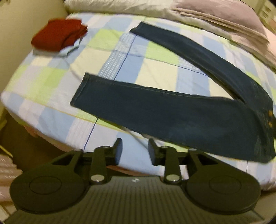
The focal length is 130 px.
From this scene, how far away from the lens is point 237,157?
0.982ft

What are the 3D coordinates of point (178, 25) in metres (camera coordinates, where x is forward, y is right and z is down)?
(0.562, 0.228, -0.489)

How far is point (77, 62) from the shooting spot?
43.2cm

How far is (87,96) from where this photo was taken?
0.369 m

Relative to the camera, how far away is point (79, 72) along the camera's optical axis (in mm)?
410

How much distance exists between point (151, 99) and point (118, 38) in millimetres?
341

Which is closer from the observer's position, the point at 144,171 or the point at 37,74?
the point at 144,171

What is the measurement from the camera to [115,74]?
41.0cm

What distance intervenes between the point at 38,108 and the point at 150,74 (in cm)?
40.5

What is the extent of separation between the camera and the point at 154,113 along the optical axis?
13.80 inches

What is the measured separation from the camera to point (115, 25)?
0.541 meters

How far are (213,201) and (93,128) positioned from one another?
13.03 inches

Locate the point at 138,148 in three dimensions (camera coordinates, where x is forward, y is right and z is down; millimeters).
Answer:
(319, 5, 85)

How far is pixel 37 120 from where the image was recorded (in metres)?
0.340

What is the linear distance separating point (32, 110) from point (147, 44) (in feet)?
1.674

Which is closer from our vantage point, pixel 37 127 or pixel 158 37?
pixel 37 127
